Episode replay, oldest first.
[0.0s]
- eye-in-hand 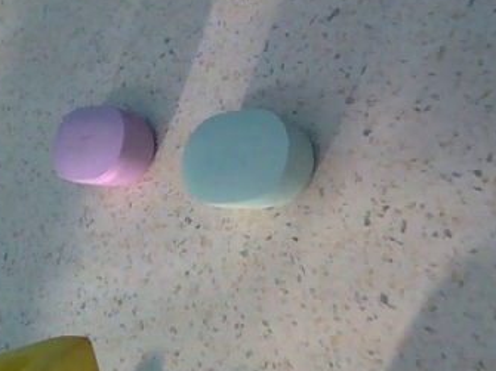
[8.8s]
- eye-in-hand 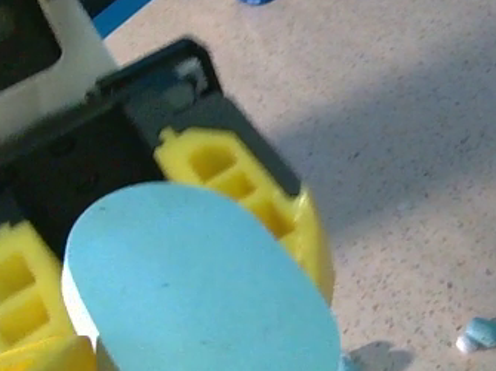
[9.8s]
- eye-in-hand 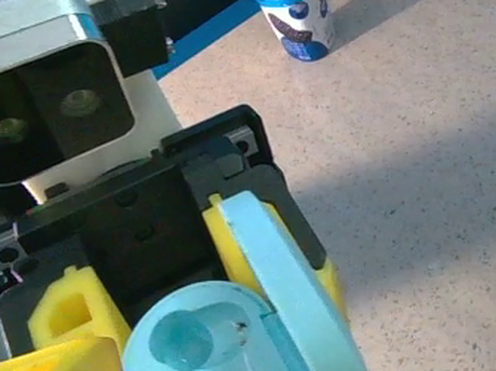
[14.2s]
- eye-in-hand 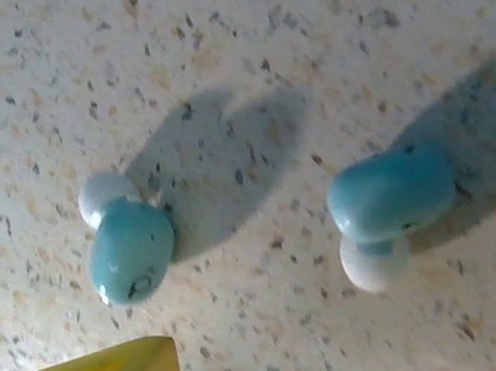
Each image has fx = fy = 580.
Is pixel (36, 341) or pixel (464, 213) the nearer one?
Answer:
Pixel (464, 213)
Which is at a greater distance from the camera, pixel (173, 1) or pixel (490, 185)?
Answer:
Pixel (173, 1)
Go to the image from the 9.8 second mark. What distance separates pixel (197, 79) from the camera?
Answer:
73.1 cm
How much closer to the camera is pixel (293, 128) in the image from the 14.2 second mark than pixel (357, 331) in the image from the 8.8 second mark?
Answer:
27.3 cm
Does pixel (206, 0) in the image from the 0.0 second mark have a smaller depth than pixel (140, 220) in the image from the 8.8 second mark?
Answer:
No
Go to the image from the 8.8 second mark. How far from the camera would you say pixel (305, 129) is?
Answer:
50.3 cm
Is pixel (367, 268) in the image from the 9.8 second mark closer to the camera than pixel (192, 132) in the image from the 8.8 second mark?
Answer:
No
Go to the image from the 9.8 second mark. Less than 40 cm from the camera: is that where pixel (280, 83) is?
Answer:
No
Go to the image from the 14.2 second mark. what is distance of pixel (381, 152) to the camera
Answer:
10.3 cm
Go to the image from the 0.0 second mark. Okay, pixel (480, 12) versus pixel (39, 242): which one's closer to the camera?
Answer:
Pixel (480, 12)
